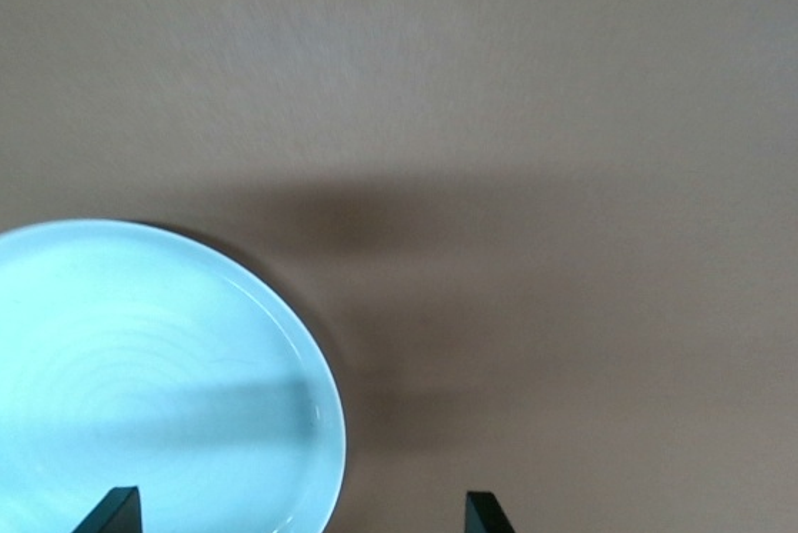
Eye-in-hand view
What is the distance that the fingertips are from the pale light-blue plate at (76,359), in cm? Round it. Answer in JSON.
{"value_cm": 13}

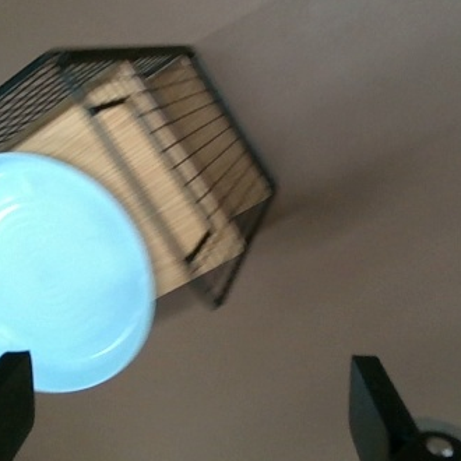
What is the distance that the fingertips are from the pale light-blue plate at (35,264), in cm? Round it. Answer in JSON.
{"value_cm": 24}

